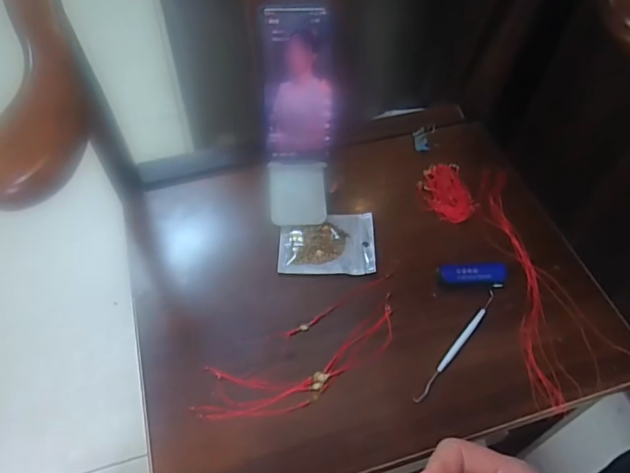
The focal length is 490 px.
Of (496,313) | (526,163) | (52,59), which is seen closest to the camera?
(52,59)

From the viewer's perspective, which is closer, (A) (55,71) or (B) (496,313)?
(A) (55,71)

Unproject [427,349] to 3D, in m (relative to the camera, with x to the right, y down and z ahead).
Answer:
(0.111, 0.111, 0.487)

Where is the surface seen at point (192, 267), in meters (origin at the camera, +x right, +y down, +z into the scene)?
(-0.137, 0.034, 0.551)

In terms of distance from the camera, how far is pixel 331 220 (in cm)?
58.7

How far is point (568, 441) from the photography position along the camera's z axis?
0.842 meters

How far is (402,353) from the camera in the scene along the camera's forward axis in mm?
486

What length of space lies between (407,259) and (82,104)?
35.9 cm

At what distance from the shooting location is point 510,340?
1.611 ft

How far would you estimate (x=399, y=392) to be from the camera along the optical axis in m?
0.463

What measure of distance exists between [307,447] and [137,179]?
36.2 cm

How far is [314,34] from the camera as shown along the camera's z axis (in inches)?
20.36

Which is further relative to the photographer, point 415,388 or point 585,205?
point 585,205

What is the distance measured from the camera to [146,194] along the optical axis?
597 millimetres

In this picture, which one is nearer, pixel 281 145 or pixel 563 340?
pixel 563 340

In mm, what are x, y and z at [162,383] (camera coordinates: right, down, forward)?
(-142, 137, 461)

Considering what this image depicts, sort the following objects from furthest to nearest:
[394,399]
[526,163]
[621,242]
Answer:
[526,163] > [621,242] > [394,399]

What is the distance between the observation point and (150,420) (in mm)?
442

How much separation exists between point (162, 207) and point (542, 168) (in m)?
0.652

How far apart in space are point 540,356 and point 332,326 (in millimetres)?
206

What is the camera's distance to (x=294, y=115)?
541 millimetres

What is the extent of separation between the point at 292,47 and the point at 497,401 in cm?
40.9

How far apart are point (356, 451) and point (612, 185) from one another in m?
0.594
